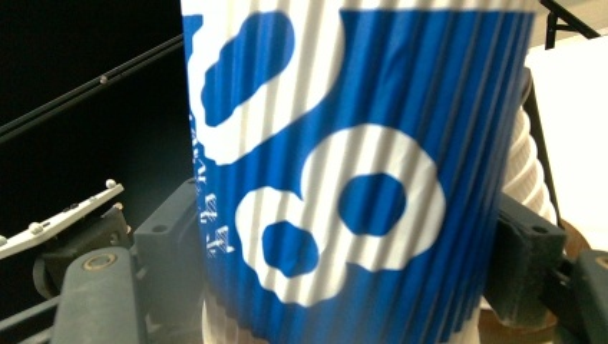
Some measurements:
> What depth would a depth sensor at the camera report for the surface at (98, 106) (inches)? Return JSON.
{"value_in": 41.6}
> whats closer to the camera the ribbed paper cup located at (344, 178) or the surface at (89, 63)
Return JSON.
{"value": "ribbed paper cup located at (344, 178)"}
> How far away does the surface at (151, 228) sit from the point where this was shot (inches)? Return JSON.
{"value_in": 2.6}
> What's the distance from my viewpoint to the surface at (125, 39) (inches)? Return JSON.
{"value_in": 43.1}
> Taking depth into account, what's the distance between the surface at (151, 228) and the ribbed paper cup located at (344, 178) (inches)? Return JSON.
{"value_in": 1.8}
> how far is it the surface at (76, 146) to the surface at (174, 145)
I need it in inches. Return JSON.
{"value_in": 12.3}
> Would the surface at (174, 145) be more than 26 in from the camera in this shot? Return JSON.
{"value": true}
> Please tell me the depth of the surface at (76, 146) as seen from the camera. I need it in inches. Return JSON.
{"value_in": 40.7}
